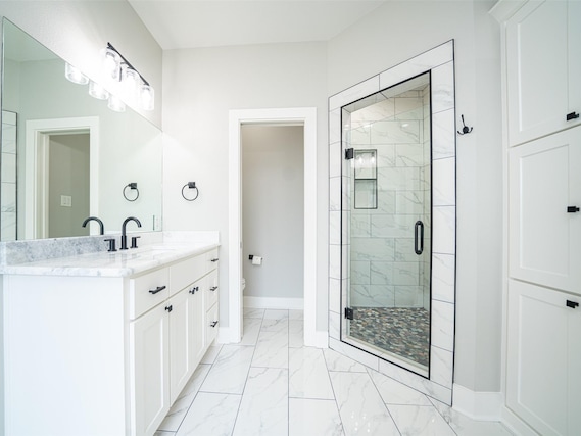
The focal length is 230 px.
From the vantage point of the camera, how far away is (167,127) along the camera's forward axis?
208 cm

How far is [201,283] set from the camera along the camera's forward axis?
164 centimetres

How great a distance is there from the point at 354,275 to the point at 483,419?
1130 millimetres

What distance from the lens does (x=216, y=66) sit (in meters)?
2.09

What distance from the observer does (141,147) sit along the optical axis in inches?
70.0

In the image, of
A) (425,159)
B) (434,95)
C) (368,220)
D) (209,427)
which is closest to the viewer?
(209,427)

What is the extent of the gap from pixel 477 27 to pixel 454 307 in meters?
1.61

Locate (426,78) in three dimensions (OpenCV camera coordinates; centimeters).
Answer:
(87, -91, 156)

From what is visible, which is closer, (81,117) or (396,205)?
(81,117)

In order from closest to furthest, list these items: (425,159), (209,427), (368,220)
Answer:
(209,427) < (425,159) < (368,220)

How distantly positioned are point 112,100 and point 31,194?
83cm

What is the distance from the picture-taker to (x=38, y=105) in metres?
1.01

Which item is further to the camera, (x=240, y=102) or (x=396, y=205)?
(x=396, y=205)

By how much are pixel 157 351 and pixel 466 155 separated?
195 centimetres

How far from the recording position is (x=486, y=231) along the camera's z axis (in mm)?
1376

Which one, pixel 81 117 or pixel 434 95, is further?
pixel 434 95

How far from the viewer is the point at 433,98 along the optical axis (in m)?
1.51

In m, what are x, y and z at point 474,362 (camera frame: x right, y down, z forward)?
(1.03, 0.82, 1.38)

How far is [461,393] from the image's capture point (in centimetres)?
141

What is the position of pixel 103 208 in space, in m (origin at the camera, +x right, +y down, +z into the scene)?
(-1.19, -0.06, 1.39)

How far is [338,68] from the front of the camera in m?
2.02

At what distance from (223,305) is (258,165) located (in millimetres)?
1734

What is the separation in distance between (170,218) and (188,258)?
0.85 m
